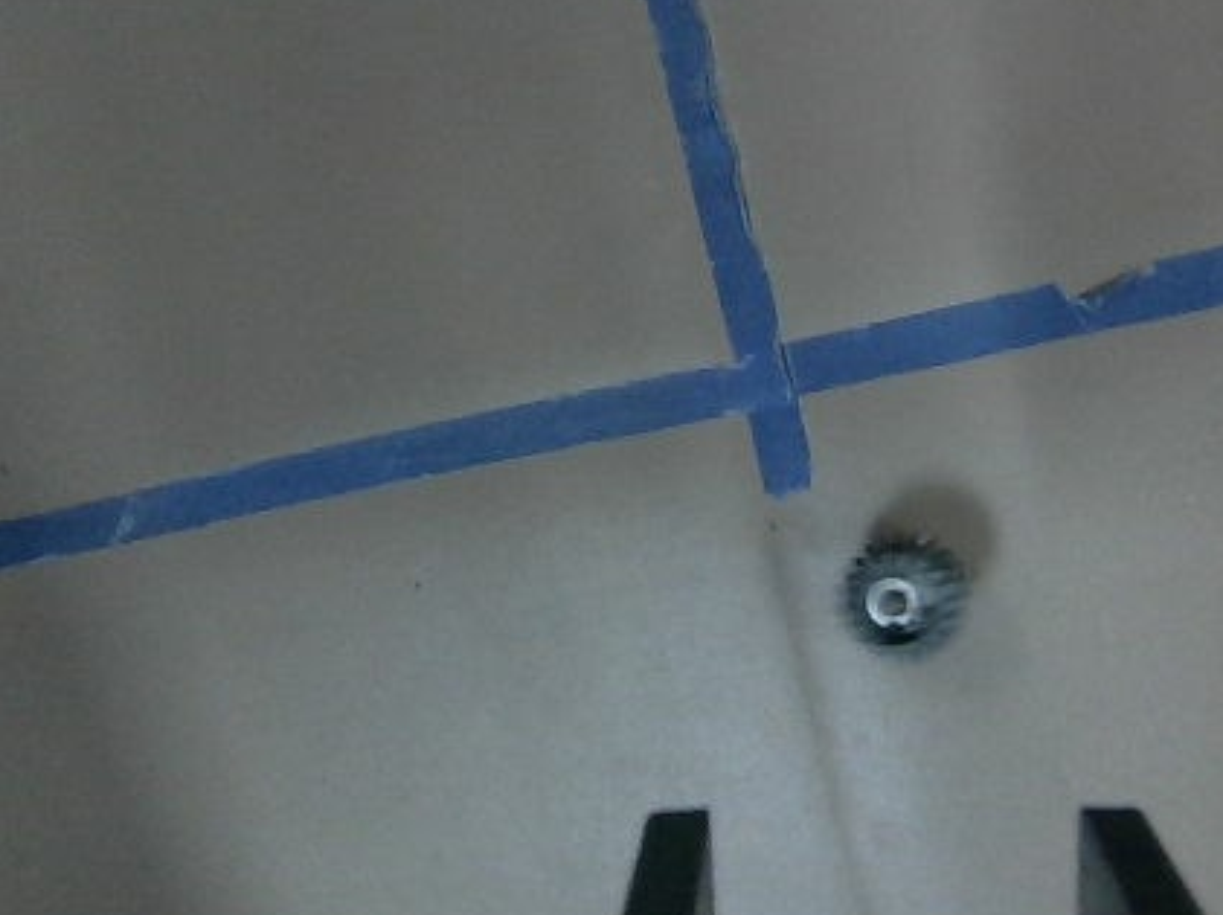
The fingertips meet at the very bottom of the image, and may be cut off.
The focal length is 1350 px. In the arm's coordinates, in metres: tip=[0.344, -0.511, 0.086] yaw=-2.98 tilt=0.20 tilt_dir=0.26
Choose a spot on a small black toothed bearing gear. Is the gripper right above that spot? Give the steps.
Small black toothed bearing gear: pixel (907, 582)
Going straight down, the gripper lands at: (954, 647)
Offset right in the picture ≈ -0.009 m
Offset up in the picture ≈ 0.013 m
Picture right, in the arm's axes = (cos(yaw), sin(yaw)) = (cos(-2.98), sin(-2.98)) = (-0.987, -0.161)
Picture up, in the arm's axes = (-sin(yaw), cos(yaw)) = (0.161, -0.987)
Move = offset right * picture right + offset up * picture up = -0.009 * (-0.987, -0.161) + 0.013 * (0.161, -0.987) = (0.011, -0.011) m
Target = tip + move = (0.344, -0.511) + (0.011, -0.011) = (0.355, -0.522) m
Length of the move = sqrt(0.011^2 + (-0.011)^2) = 0.016 m
Lined up (within 0.02 m)? 0.016 < 0.02, so yes
